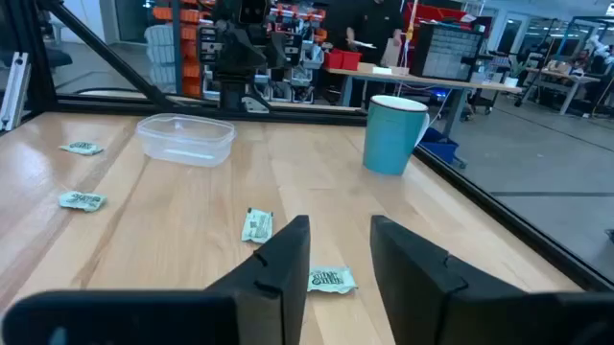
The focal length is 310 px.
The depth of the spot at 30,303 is 3.5 cm.
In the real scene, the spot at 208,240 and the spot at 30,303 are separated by 31.2 cm, point to point.
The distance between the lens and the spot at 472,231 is 42.1 cm.
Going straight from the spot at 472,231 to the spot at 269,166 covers 31.7 cm.
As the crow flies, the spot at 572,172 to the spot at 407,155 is 354.4 cm.
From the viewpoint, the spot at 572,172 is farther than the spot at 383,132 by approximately 256.6 cm.
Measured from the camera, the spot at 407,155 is 52.6 cm away.
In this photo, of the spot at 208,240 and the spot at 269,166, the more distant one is the spot at 269,166.
